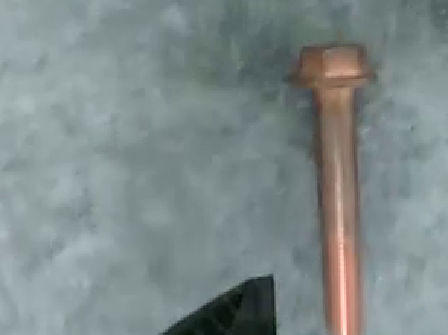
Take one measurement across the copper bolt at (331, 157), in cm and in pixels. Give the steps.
Actual span ~ 7.5 cm
Opposite edges: (331, 44), (331, 332)
Span in the image = 332 - 44 = 288 px
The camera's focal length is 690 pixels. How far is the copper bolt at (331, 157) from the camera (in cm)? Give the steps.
Distance = focal length * actual span / span in the image = 690 * 7.5 / 288 = 18.0 cm
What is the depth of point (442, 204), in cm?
18.2
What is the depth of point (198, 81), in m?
0.173
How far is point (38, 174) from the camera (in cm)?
17.6
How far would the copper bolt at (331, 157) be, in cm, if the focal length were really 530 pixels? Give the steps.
Distance = focal length * actual span / span in the image = 530 * 7.5 / 288 = 13.8 cm
